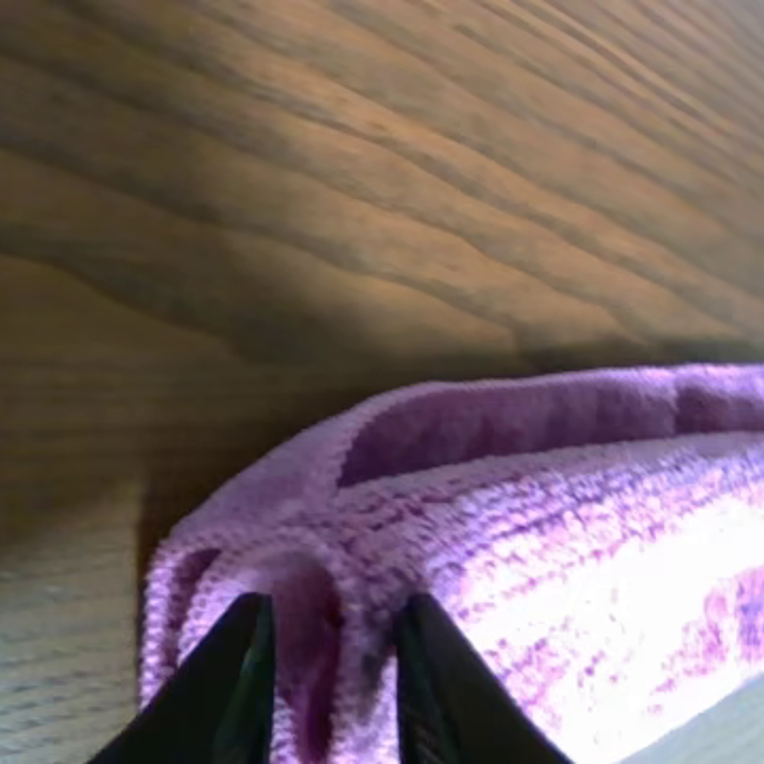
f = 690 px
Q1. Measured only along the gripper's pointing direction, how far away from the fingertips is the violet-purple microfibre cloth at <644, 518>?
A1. 4.2cm.

